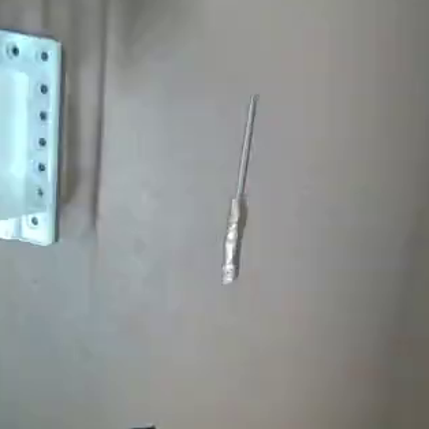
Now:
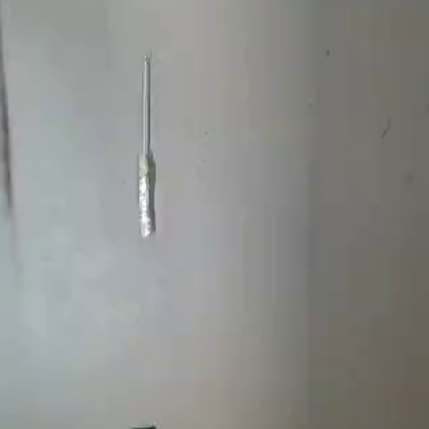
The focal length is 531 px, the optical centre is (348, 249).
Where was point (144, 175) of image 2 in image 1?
[234, 221]
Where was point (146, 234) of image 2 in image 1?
[227, 281]
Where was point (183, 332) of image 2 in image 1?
[252, 382]
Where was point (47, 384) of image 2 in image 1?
[108, 408]
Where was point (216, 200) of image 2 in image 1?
[306, 257]
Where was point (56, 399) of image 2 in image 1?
[115, 424]
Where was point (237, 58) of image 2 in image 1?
[350, 113]
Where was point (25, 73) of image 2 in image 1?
[125, 98]
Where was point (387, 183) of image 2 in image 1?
out of view
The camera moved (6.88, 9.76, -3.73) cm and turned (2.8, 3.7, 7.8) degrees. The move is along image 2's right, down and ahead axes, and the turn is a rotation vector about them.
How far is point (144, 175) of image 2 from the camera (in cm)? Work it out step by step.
Same point in image 1: (234, 221)
Lens distortion: small
With the camera's turn undone = (234, 221) rotated by (-2.8, -3.7, -7.8) degrees = (197, 265)
Parallax in y = 265 − 175 = 90 px
Pixels from centre = 265 − 249 = 16 px
Depth = (focal length × move down − pixels from centre × move ahead) / parallax = (531 × 9.76 − 16 × (-3.73)) / 90 = (5182.56 − (-59.68)) / 90 = 5242.24 / 90 = 58.2 cm
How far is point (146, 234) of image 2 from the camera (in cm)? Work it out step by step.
Same point in image 1: (227, 281)
Lens distortion: small
With the camera's turn undone = (227, 281) rotated by (-2.8, -3.7, -7.8) degrees = (197, 327)
Parallax in y = 327 − 234 = 93 px
Pixels from centre = 327 − 249 = 78 px
Depth = (focal length × move down − pixels from centre × move ahead) / parallax = (531 × 9.76 − 78 × (-3.73)) / 93 = (5182.56 − (-290.94)) / 93 = 5473.5 / 93 = 58.9 cm
